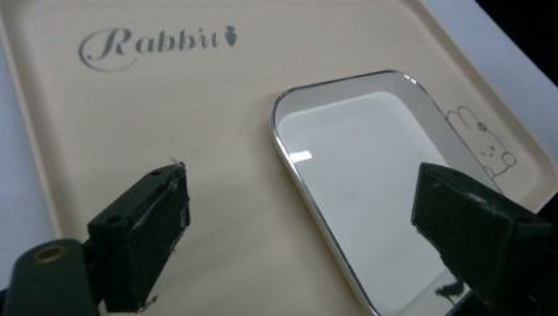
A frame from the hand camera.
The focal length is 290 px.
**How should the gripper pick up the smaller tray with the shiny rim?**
Grip it gently by its raised rim.

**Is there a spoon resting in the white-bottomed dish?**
No, there isn't.

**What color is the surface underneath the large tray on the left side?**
Pale bluish white

**Pixel (550, 92): how much farther than the beige tray at (199, 132), in mm? Leave out the unit.**
226

